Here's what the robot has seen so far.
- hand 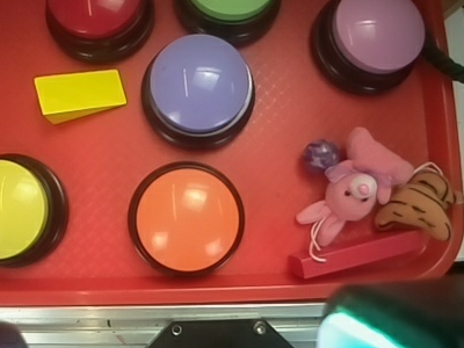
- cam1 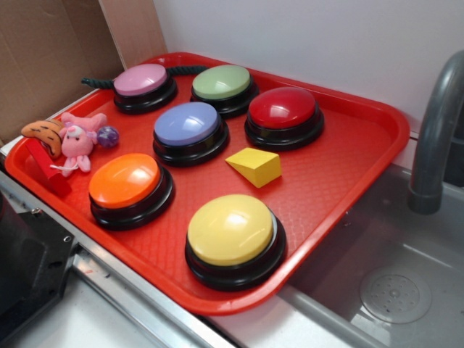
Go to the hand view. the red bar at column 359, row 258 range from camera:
28 centimeters
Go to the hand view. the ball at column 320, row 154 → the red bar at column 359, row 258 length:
8 centimeters
